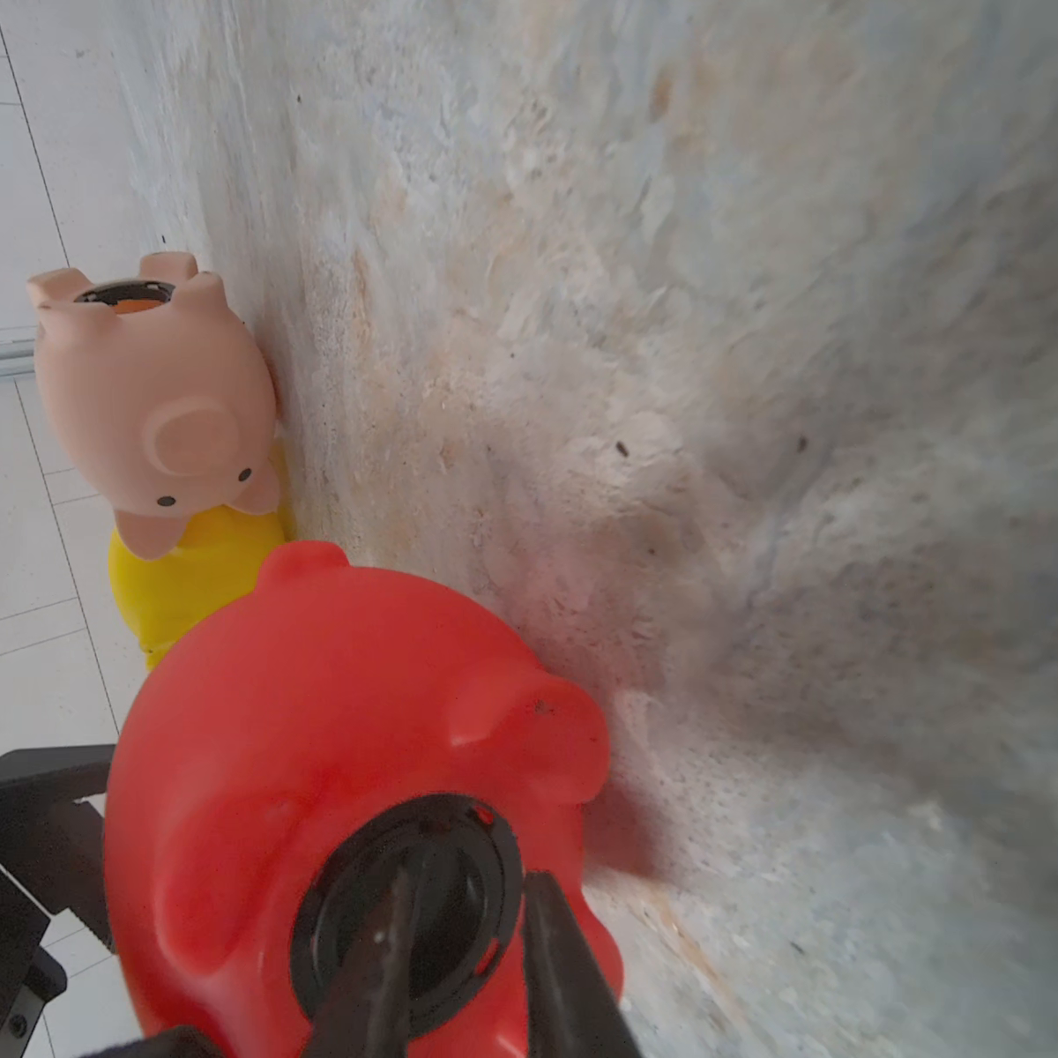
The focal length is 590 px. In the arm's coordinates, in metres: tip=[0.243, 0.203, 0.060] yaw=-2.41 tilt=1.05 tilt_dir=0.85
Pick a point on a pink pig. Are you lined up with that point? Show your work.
Pink pig: at (149, 361)
Where the gripper would land if it went straight down: (691, 765)
Offset right in the image ≈ -0.241 m
Offset up in the image ≈ 0.024 m
Image right, in the arm's axes = (cos(yaw), sin(yaw)) = (cos(-2.41), sin(-2.41)) = (-0.744, -0.668)
Image up, in the arm's axes = (-sin(yaw), cos(yaw)) = (0.668, -0.744)
Move = offset right × image right + offset up × image up = -0.241 × (-0.744, -0.668) + 0.024 × (0.668, -0.744) = (0.195, 0.143) m
New position = tip + move = (0.243, 0.203) + (0.195, 0.143) = (0.438, 0.346) m
Length of the move = √(0.195² + 0.143²) = 0.242 m
Lined up (within 0.02 m)? 0.242 ≥ 0.02, so no
